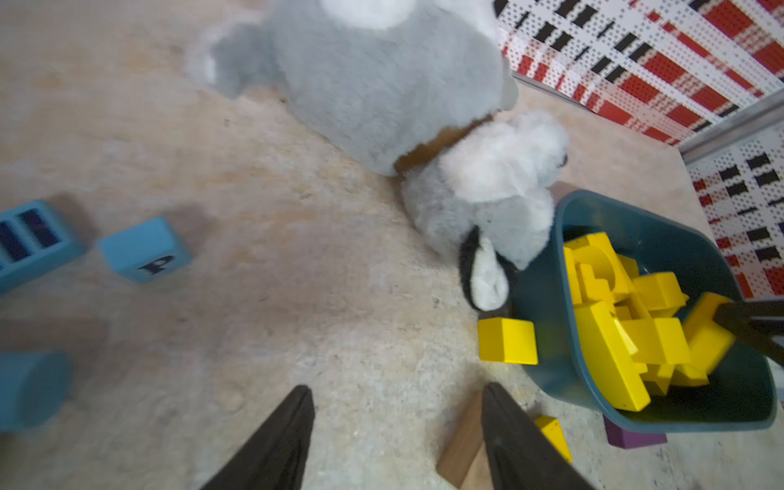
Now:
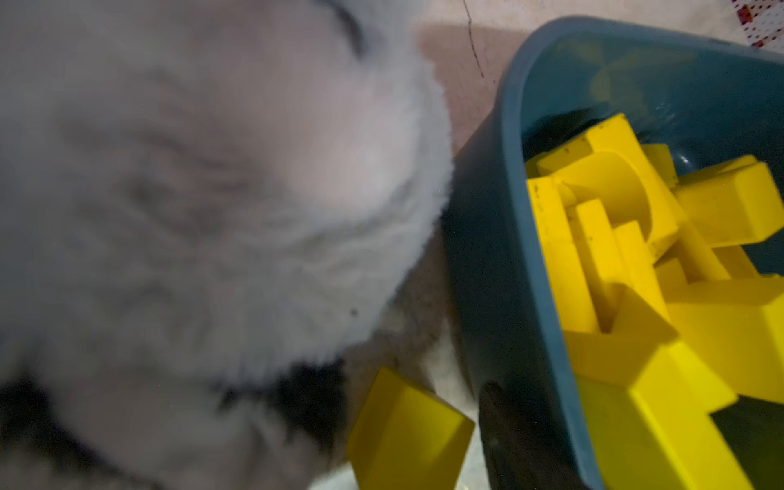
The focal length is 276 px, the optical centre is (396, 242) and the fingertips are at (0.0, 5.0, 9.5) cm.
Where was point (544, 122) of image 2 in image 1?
[573, 229]
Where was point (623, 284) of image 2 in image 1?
[598, 302]
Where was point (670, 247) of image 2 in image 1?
[624, 299]
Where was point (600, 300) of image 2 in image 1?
[587, 305]
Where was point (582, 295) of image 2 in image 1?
[579, 298]
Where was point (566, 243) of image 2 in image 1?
[574, 277]
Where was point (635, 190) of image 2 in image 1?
[609, 268]
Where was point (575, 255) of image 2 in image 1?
[578, 282]
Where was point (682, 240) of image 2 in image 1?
[630, 298]
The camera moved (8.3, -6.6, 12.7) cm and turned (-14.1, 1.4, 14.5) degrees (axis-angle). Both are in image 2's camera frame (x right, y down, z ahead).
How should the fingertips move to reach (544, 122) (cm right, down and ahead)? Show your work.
In image 1: (573, 229)
Lens distortion: small, but non-square pixels can throw off triangulation
Depth: about 13.1 cm
Right of the camera: about 7.1 cm
Down from the camera: about -5.3 cm
Offset = (right, down, depth) - fingertips = (7.1, -5.3, 13.1) - (0.0, 5.0, 9.5) = (7.1, -10.3, 3.6) cm
Is that point where the fingertips would close? no
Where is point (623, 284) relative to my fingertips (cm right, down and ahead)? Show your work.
In image 1: (598, 302)
Lens distortion: small
With the camera's turn undone = (598, 302) rotated by (14.1, -1.4, -14.5) degrees = (588, 183)
Shift in y = 183 - 284 = -101 px
Pixels from centre = 183 - 242 = -59 px
Depth = (focal length * move down - pixels from centre * move ahead) / shift = (276 * (-6.6) - (-59) * 12.7) / (-101) = (-1821.6 - (-749.3)) / (-101) = -1072.3 / (-101) = 10.6 cm
Right of the camera = (x - centre x) * depth / focal length = (623 - 396) * 10.6 / 276 = 8.7 cm
Down from the camera = (y - centre y) * depth / focal length = (284 - 242) * 10.6 / 276 = 1.6 cm
Offset = (right, down, depth) - fingertips = (8.7, 1.6, 10.6) - (0.0, 5.0, 9.5) = (8.7, -3.4, 1.1) cm
Is that point where the fingertips would close? no
